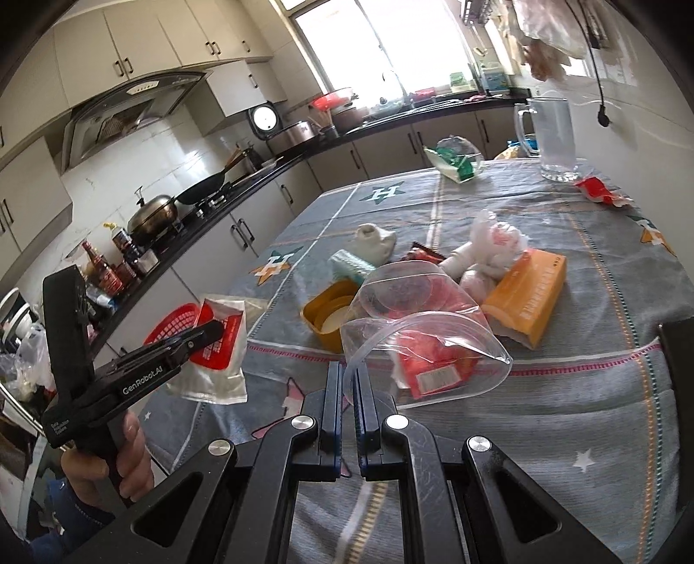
[request] Which is closest to the camera between the surface at (412,257) and the surface at (377,111)?
[reply] surface at (412,257)
[request] which is deeper the surface at (506,321) or the surface at (174,462)
[reply] surface at (174,462)
[request] Verify: the surface at (438,175) has smaller depth from the camera than the surface at (178,278).
[reply] yes
[request] how far between the surface at (174,462) and the surface at (260,117)
Use centimeters. Just the number.
[reply] 199.3
[request] From where this photo was taken, how far away is the surface at (260,117), in centimeters? Just the number.
[reply] 149.9
